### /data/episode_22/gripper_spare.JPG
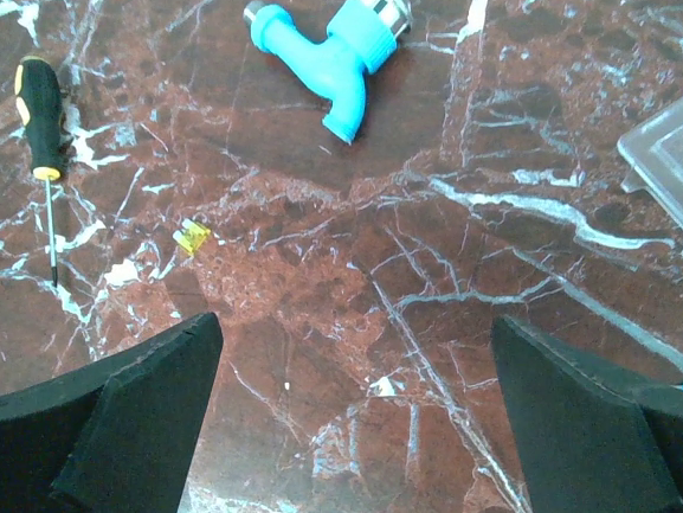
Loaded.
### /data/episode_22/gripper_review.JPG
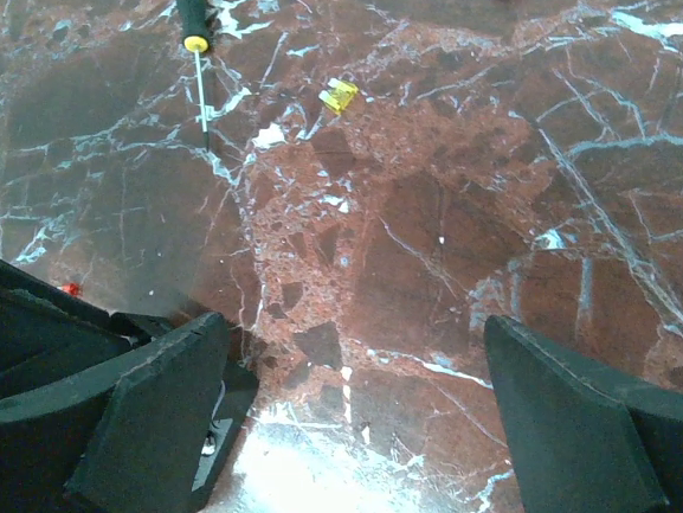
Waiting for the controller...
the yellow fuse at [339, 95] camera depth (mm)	269
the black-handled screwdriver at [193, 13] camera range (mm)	306
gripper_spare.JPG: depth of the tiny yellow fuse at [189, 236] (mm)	279
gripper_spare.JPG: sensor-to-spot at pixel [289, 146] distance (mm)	284
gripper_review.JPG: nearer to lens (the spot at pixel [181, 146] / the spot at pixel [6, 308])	spot at pixel [6, 308]
